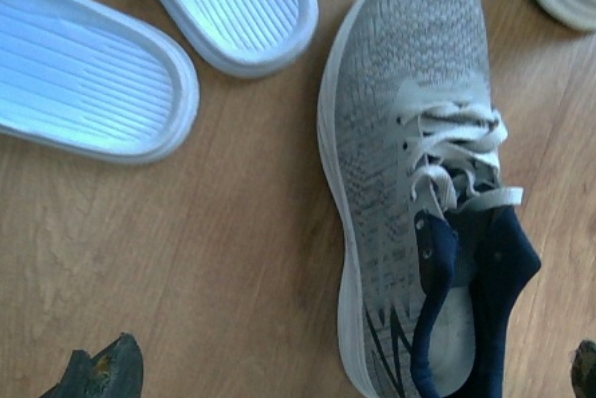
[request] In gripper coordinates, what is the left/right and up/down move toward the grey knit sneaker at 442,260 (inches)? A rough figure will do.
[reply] right by 2 inches, then down by 2 inches
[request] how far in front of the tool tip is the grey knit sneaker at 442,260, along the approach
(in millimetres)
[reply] 118 millimetres
